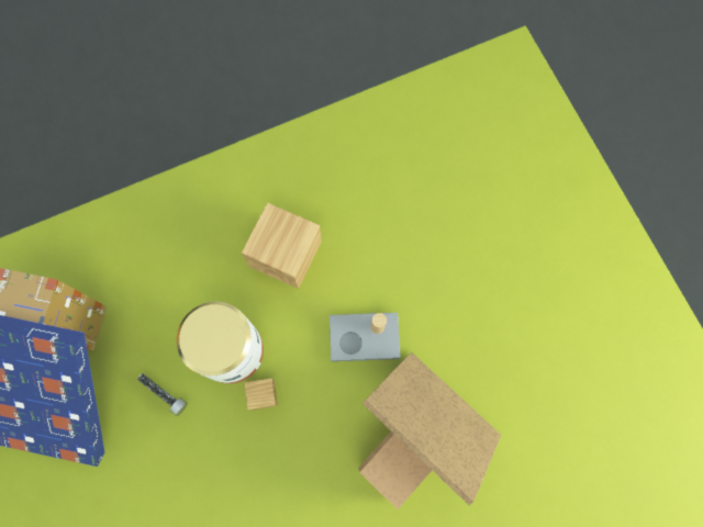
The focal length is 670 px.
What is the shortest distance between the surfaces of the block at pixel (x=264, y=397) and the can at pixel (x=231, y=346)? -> 0.5 cm.
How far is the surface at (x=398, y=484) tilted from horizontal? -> 0 degrees.
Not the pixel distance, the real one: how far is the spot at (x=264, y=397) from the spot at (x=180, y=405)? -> 9.3 cm.
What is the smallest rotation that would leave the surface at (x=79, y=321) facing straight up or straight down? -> 90 degrees.
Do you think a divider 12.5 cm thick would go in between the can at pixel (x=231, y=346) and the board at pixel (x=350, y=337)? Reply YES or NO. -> NO.
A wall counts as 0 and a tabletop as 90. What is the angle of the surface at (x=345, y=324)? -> 90 degrees.
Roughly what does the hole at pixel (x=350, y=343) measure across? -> 2.6 cm.
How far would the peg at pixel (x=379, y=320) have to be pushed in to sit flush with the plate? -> 4.6 cm.
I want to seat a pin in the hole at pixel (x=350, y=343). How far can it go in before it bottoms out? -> 0.9 cm.
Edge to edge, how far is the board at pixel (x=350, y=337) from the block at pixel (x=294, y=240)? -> 4.9 cm.
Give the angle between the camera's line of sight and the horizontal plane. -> 76 degrees.
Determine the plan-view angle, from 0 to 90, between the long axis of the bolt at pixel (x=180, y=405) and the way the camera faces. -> 55 degrees.
